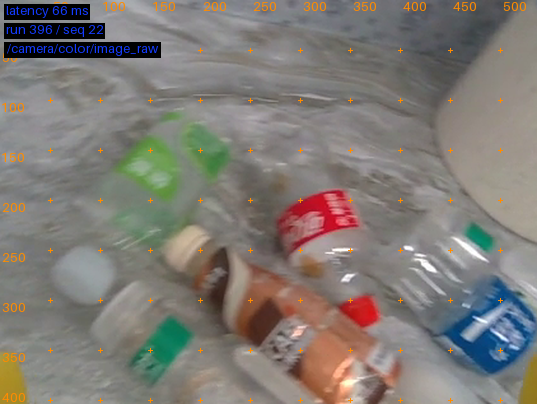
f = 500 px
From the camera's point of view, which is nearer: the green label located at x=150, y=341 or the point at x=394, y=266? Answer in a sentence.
Comparing how far the green label located at x=150, y=341 and the point at x=394, y=266 are from the camera, the nearer is the green label located at x=150, y=341.

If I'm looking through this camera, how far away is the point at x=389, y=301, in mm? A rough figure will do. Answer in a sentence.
In camera coordinates, the point at x=389, y=301 has a depth of 408 mm.

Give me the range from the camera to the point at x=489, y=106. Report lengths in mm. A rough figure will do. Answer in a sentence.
The z-distance from the camera to the point at x=489, y=106 is 488 mm.

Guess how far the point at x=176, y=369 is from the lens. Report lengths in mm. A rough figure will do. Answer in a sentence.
The camera is separated from the point at x=176, y=369 by 310 mm.

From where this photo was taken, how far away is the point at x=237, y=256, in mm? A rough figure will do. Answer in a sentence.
The camera is separated from the point at x=237, y=256 by 331 mm.

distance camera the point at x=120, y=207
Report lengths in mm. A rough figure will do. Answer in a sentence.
In this image, the depth of the point at x=120, y=207 is roughly 297 mm.

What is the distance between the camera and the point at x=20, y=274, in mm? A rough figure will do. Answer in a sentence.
In this image, the depth of the point at x=20, y=274 is roughly 304 mm.

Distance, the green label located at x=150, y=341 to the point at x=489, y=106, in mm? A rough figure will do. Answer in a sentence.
The estimated distance from the point at x=489, y=106 to the green label located at x=150, y=341 is 394 mm.

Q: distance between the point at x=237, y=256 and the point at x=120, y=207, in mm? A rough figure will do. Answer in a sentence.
The point at x=237, y=256 and the point at x=120, y=207 sit about 83 mm from each other.

